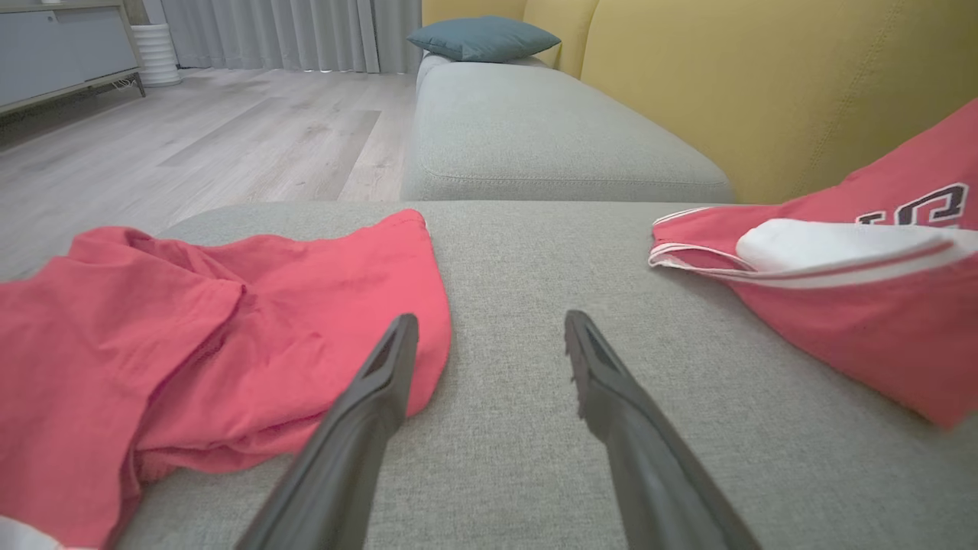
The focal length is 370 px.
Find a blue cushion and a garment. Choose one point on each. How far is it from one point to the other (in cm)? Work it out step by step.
Blue cushion: at (490, 39), depth ~ 142.4 cm
Garment: at (185, 350), depth ~ 15.3 cm
Offset in the image plane ~ 101.2 cm
Depth offset = 142.4 - 15.3 = 127.1 cm
Total distance = sqrt(offset in the image plane**2 + depth offset**2) = sqrt(101.2**2 + 127.1**2) = 162.5 cm
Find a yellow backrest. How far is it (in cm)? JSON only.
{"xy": [792, 85], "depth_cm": 55.2}
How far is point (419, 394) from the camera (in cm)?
17.3
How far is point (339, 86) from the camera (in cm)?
265.0
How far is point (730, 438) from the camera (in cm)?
17.8
